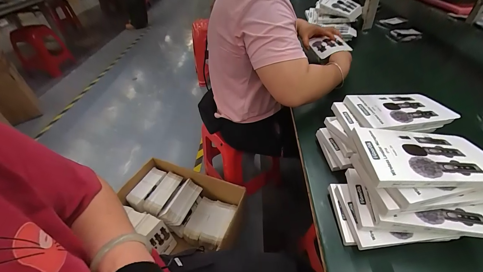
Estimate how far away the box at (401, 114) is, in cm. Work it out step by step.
Edge pixels: (350, 112), (456, 112)
True size ≈ 20.1 cm
Size in the image = 456 - 350 = 106 px
Focal length ≈ 230 px
Depth = focal length · true size / size in the image = 230 · 20.1 / 106 = 43.6 cm
